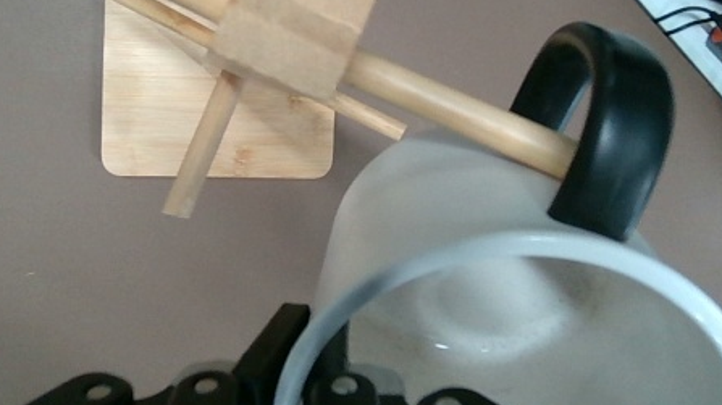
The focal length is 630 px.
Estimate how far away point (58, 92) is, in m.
0.43
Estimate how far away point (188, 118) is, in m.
0.44
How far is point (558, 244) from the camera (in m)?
0.11
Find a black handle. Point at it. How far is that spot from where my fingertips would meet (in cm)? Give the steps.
Where the fingertips would meet: pixel (305, 361), depth: about 16.4 cm
Black handle: pixel (624, 141), depth: about 10.9 cm
Forward = object depth - fingertip depth = 10.9 - 16.4 = -5.5 cm
Right of the fingertips: about 5.9 cm
Down from the fingertips: about -5.9 cm
Total distance = sqrt(forward^2 + right^2 + down^2) = sqrt((-5.5)^2 + 5.9^2 + (-5.9)^2) = 10.0 cm
